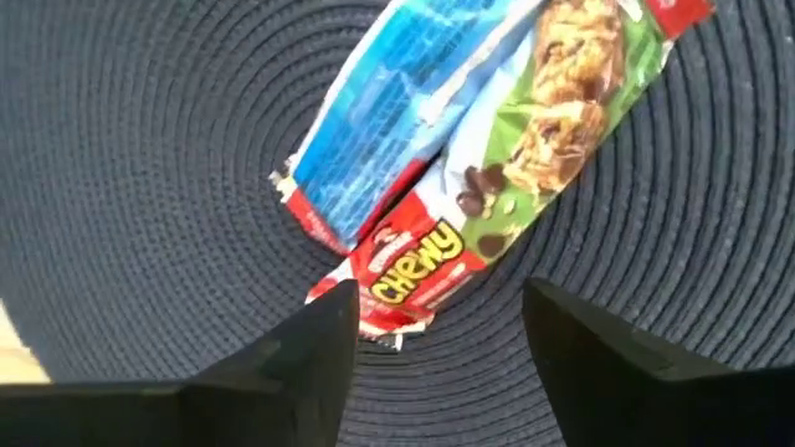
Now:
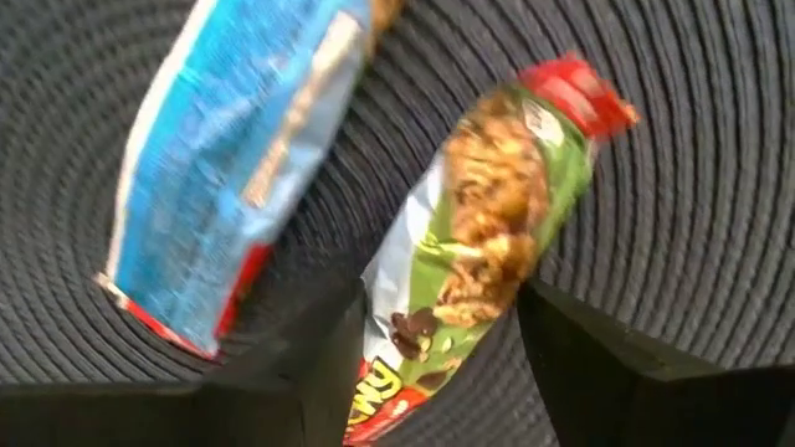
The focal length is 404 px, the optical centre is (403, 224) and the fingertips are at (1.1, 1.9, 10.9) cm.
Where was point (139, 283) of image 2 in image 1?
[314, 174]
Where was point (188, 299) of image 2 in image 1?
[349, 194]
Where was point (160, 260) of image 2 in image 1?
[341, 154]
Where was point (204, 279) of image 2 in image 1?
[369, 178]
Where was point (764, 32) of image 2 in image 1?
out of view
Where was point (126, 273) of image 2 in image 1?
[306, 164]
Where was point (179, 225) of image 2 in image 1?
[367, 125]
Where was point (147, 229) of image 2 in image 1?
[341, 125]
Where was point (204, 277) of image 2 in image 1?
[370, 176]
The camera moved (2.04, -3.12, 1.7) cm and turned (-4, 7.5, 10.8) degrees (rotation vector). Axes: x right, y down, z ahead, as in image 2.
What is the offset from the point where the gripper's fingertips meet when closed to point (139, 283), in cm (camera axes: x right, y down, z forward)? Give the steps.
Same point in image 1: (314, 174)
Lens distortion: small
Without the rotation = (314, 174) rotated by (4, -7.5, -10.8) degrees = (245, 166)
Shift in y = 166 - 283 = -117 px
Pixels from centre = 166 - 224 = -58 px
Depth = (focal length * move down - pixels from centre * move ahead) / shift = (404 * (-3.12) - (-58) * 1.7) / (-117) = (-1260.48 - (-98.6)) / (-117) = -1161.88 / (-117) = 9.9 cm
Right of the camera = (x - centre x) * depth / focal length = (139 - 403) * 9.9 / 404 = -6.5 cm
Down from the camera = (y - centre y) * depth / focal length = (283 - 224) * 9.9 / 404 = 1.4 cm
From the fingertips = (right, down, depth) - fingertips = (-6.5, 1.4, 9.9) - (1.1, 1.9, 10.9) = (-7.6, -0.5, -1.0) cm
If I closed now, would that point be between the fingertips? no
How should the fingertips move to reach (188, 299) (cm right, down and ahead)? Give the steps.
Same point in image 1: (349, 194)
Lens distortion: small
Without the rotation = (349, 194) rotated by (4, -7.5, -10.8) degrees = (286, 181)
Shift in y = 181 - 299 = -118 px
Pixels from centre = 181 - 224 = -43 px
Depth = (focal length * move down - pixels from centre * move ahead) / shift = (404 * (-3.12) - (-43) * 1.7) / (-118) = (-1260.48 - (-73.1)) / (-118) = -1187.38 / (-118) = 10.1 cm
Right of the camera = (x - centre x) * depth / focal length = (188 - 403) * 10.1 / 404 = -5.4 cm
Down from the camera = (y - centre y) * depth / focal length = (299 - 224) * 10.1 / 404 = 1.9 cm
From the fingertips = (right, down, depth) - fingertips = (-5.4, 1.9, 10.1) - (1.1, 1.9, 10.9) = (-6.5, 0.0, -0.8) cm
If I closed now, would that point be between the fingertips? no
